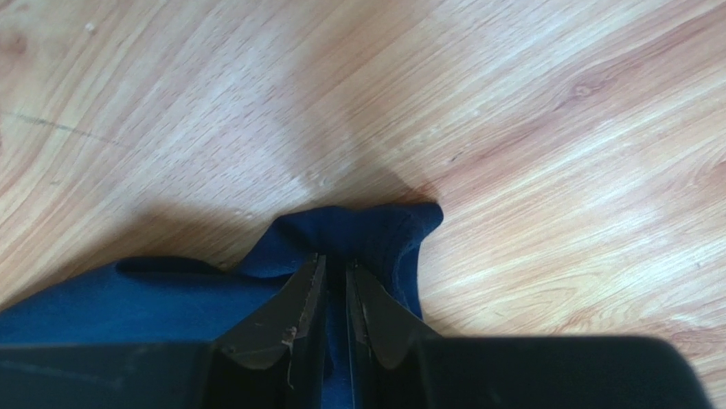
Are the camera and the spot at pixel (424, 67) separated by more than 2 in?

Yes.

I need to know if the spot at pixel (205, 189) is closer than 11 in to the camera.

Yes.

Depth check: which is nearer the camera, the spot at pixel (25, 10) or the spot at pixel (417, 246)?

The nearer one is the spot at pixel (25, 10).

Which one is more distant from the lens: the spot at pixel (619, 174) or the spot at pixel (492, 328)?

I'd go with the spot at pixel (492, 328).

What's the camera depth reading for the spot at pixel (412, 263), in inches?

6.5 in from the camera.

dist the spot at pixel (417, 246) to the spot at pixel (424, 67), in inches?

About 2.6 in, straight-line.

